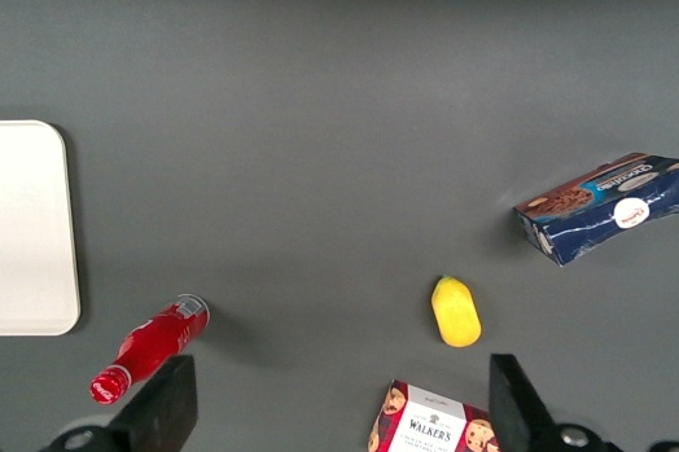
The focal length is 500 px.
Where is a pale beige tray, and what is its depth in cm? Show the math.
Position in the image: (13, 276)
Edge pixels: (14, 121), (14, 334)
Size in pixels = 334 - 121 = 213 px
True size ≈ 27.1 cm
Distance = focal length × true size / size in pixels = 500 × 27.1 / 213 = 63.6 cm
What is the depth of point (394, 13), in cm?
57.0
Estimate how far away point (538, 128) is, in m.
0.58
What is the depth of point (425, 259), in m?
0.60
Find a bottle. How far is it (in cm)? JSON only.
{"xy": [165, 334], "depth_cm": 52.2}
